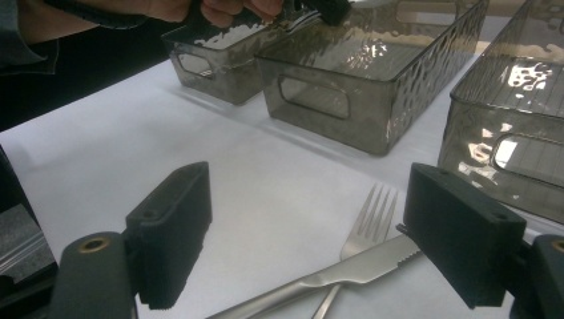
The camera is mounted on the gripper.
Q: how far is the spot at pixel [353, 269] from the fork located at [369, 222] in real life
Give it in inches.
A: 1.7 in
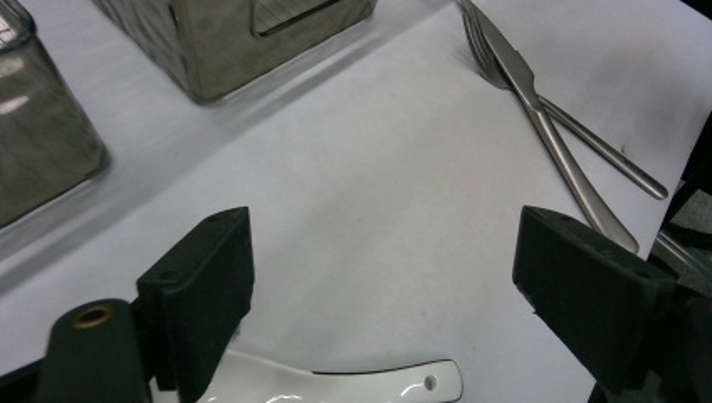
Q: how far is the spot at pixel [385, 346] from the white ceramic soup spoon located at [336, 382] in real life
Give it in inches.
A: 1.2 in
